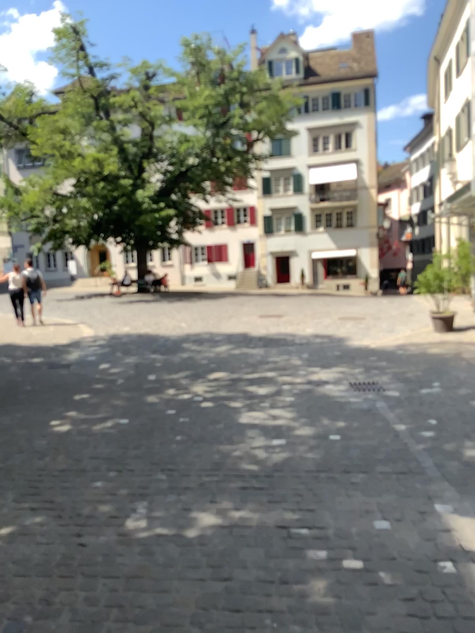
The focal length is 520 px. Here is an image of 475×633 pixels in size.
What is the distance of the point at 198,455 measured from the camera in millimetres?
4066

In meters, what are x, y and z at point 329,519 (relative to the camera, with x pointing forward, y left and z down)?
(2.98, -0.52, 1.17)

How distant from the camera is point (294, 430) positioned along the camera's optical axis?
4.65m

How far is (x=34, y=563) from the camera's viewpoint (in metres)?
2.59

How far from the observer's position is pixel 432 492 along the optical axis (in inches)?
130

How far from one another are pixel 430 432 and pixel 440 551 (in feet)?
6.33

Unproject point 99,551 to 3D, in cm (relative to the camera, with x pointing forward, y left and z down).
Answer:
(268, 72, 121)

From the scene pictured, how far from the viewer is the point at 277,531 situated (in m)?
2.85

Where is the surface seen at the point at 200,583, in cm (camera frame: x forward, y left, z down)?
(238, 17, 122)

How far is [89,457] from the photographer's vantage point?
4.04 metres

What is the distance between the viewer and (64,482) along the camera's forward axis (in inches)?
141

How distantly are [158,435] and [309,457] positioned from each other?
136cm

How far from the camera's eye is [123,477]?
366cm

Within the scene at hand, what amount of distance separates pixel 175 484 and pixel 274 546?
3.36 ft

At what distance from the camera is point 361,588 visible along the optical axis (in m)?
2.32
